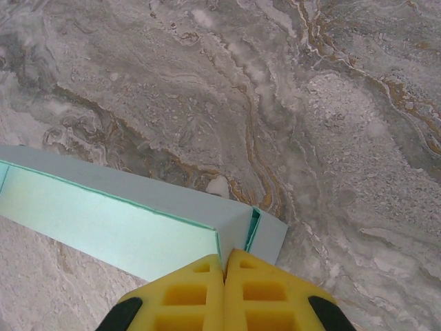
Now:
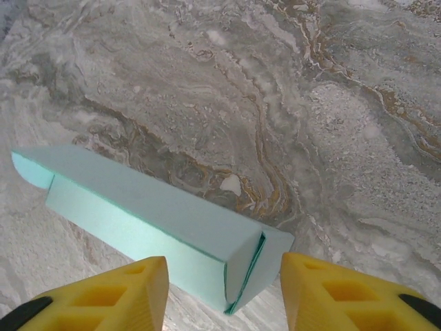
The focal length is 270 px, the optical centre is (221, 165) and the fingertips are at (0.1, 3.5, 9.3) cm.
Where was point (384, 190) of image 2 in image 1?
[389, 197]
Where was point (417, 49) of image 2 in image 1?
[431, 34]
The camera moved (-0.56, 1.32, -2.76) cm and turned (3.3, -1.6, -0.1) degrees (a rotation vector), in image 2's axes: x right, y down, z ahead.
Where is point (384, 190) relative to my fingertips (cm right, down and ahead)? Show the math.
Match in image 1: (389, 197)
Lens distortion: small
Without the rotation = (389, 197) rotated by (-3.3, 1.6, 0.1) degrees = (401, 214)
Shift in y = 214 - 190 = 24 px
Pixels from centre = 214 - 165 = 49 px
Depth = (focal length × move down - pixels from centre × move ahead) / shift = (270 × 1.32 - 49 × (-2.76)) / 24 = (356.4 - (-135.24)) / 24 = 491.64 / 24 = 20.5 cm
Right of the camera = (x - centre x) × depth / focal length = (384 - 221) × 20.5 / 270 = 12.4 cm
Down from the camera = (y - centre y) × depth / focal length = (190 - 165) × 20.5 / 270 = 1.9 cm
From the fingertips = (right, down, depth) - fingertips = (12.4, 1.9, 20.5) - (0.1, 3.5, 9.3) = (12.3, -1.6, 11.2) cm
Between the fingers? no
